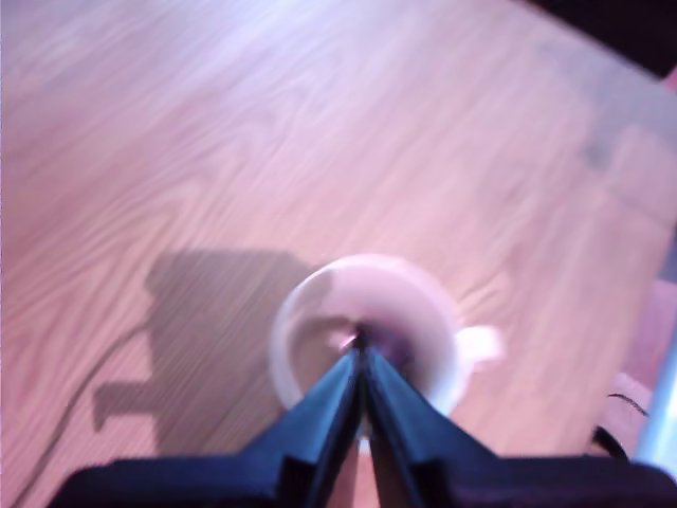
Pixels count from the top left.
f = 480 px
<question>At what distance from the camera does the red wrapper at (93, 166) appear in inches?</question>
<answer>The camera can't see the red wrapper from here.</answer>
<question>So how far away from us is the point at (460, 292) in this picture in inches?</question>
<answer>Roughly 12.1 inches.</answer>
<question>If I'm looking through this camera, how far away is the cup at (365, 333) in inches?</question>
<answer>10.1 inches from the camera.</answer>
